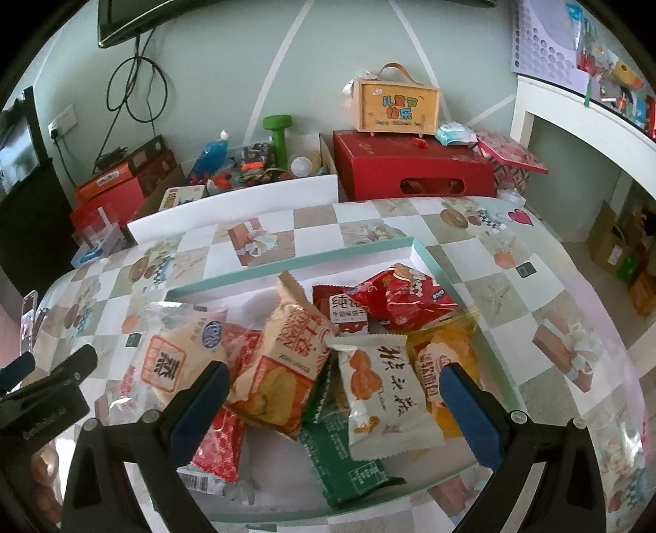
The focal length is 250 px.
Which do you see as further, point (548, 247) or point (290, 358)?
point (548, 247)

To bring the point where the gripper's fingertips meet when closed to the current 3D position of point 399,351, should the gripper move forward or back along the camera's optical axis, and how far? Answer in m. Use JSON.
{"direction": "forward", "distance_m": 0.032}

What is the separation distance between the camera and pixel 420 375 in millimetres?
157

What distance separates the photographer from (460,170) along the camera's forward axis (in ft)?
1.398

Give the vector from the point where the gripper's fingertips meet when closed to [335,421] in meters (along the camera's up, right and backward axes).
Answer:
(-0.051, 0.001, -0.022)

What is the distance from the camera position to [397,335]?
6.95 inches

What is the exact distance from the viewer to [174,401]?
69 mm

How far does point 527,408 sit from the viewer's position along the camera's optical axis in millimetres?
154

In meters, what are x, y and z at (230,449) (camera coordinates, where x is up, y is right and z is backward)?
(-0.103, -0.065, -0.128)

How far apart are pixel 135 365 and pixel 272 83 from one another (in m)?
0.646

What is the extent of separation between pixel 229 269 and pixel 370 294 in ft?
0.603

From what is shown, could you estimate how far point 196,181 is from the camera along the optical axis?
0.487 metres

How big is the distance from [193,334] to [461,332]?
18.1 cm

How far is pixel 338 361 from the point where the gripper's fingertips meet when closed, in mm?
41

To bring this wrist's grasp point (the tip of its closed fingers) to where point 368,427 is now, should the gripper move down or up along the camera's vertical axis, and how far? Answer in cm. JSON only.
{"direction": "down", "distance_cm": 3.1}

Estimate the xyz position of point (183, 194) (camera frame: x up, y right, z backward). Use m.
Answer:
(0.205, -0.320, -0.447)

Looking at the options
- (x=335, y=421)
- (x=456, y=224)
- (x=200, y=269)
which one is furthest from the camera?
(x=456, y=224)

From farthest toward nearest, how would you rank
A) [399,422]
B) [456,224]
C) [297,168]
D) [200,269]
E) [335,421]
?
[297,168]
[456,224]
[200,269]
[335,421]
[399,422]

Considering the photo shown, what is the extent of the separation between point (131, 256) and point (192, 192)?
20.2cm

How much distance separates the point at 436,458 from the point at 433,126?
644mm

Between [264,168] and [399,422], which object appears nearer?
[399,422]

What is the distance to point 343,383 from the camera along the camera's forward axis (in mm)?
138

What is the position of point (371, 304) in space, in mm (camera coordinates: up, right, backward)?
(-13, 32, -205)

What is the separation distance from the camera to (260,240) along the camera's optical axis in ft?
1.056

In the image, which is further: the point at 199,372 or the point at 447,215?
the point at 447,215

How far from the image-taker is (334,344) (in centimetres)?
15.4

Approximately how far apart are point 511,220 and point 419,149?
0.242 metres
